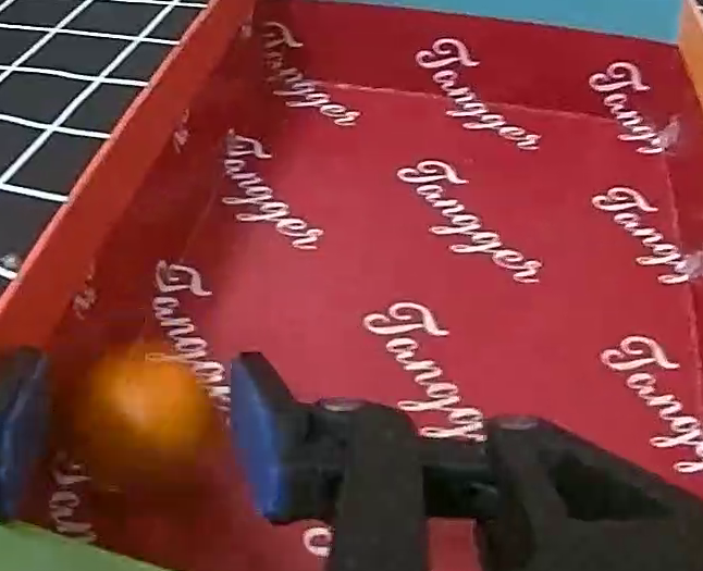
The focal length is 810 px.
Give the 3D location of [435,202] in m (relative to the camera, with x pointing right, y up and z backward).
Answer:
(0.028, 0.027, -0.270)

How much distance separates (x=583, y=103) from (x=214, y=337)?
17.3 cm

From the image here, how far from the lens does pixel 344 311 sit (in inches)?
9.24

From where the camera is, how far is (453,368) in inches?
8.68

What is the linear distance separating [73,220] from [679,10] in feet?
0.738

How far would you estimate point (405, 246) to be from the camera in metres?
0.255

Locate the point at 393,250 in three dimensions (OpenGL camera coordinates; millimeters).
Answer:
(13, 11, -253)

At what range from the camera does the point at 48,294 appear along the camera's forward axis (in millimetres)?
169

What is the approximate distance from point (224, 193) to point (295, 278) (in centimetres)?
4.7

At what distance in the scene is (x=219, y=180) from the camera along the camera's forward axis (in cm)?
27.0

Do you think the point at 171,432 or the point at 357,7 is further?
the point at 357,7

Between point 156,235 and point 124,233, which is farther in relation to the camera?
point 156,235

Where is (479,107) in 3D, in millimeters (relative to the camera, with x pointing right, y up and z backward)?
(51, 67, -308)

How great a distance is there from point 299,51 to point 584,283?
14.7 cm

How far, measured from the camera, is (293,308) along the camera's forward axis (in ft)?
0.769

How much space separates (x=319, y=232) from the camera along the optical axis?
10.18 inches

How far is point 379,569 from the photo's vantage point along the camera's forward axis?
7.1cm

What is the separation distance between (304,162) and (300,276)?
5.7 centimetres

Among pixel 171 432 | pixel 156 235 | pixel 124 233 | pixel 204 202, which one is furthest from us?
pixel 204 202

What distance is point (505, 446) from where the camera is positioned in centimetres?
9.7

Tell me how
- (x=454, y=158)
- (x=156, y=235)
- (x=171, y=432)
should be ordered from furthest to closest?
(x=454, y=158) > (x=156, y=235) > (x=171, y=432)

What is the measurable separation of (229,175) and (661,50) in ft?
0.554

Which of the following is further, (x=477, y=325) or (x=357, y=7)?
(x=357, y=7)
